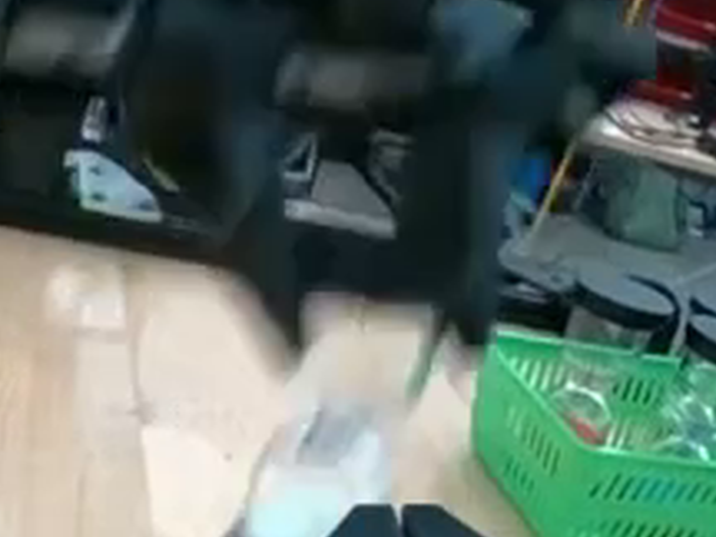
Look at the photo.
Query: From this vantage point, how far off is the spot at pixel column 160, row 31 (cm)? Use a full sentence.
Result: From where the picture was taken, the spot at pixel column 160, row 31 is about 26 centimeters away.
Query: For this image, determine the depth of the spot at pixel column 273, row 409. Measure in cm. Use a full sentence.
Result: Relative to the camera, the spot at pixel column 273, row 409 sits at a depth of 51 centimeters.
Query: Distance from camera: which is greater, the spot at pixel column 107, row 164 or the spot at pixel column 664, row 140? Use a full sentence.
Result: Between the spot at pixel column 664, row 140 and the spot at pixel column 107, row 164, the one that lies farther from the camera is the spot at pixel column 664, row 140.
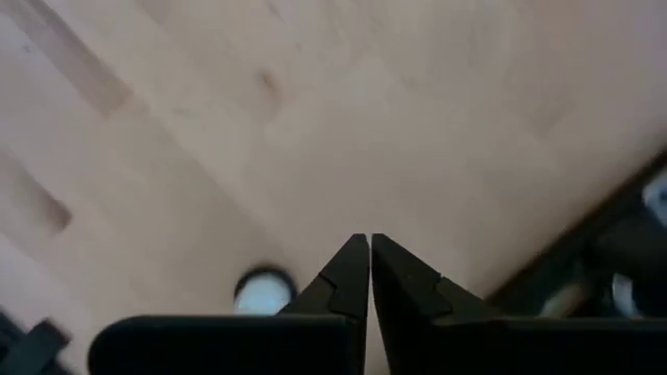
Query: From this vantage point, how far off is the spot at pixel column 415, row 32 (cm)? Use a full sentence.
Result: From where the picture was taken, the spot at pixel column 415, row 32 is about 23 centimeters away.
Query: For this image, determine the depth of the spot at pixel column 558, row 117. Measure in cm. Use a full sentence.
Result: Relative to the camera, the spot at pixel column 558, row 117 sits at a depth of 25 centimeters.
